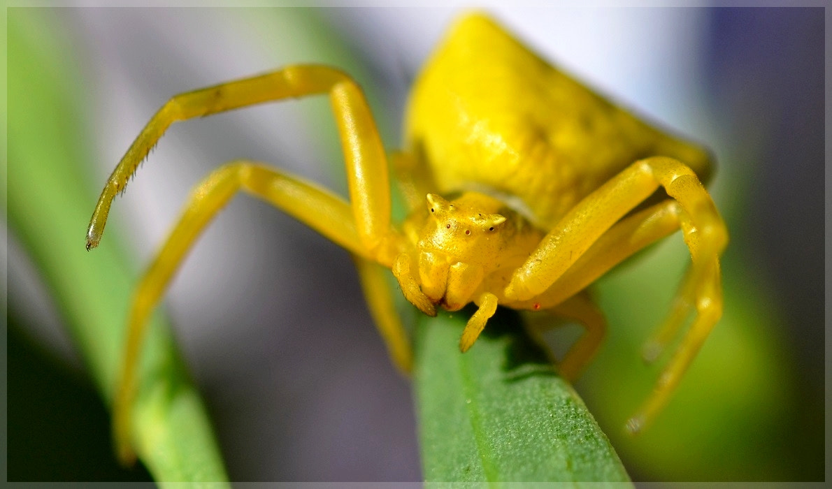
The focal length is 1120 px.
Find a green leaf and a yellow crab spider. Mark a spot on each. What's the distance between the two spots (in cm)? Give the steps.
Green leaf: pixel (503, 409), depth ≈ 2.5 cm
Yellow crab spider: pixel (465, 198), depth ≈ 2.8 cm
Offset in the image plane ≈ 0.5 cm
Depth offset = 2.8 − 2.5 = 0.3 cm
Distance = √(offset in the image plane² + depth offset²) = √(0.5² + 0.3²) = 0.6 cm
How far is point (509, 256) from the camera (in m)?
0.027
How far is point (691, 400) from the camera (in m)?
0.036
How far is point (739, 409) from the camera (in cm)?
3.6
